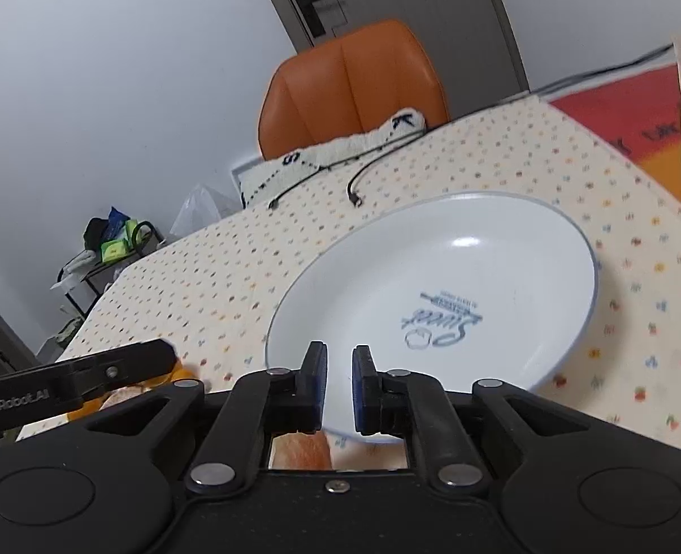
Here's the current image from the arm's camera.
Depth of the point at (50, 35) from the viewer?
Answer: Approximately 1404 mm.
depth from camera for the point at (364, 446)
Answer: Approximately 224 mm.
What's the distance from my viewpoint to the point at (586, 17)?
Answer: Approximately 900 mm.
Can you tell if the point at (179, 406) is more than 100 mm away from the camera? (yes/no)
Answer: No.
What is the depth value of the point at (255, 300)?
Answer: Approximately 400 mm.
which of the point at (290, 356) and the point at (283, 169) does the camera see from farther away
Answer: The point at (283, 169).
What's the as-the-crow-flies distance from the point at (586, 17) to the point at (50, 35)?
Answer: Approximately 2194 mm.
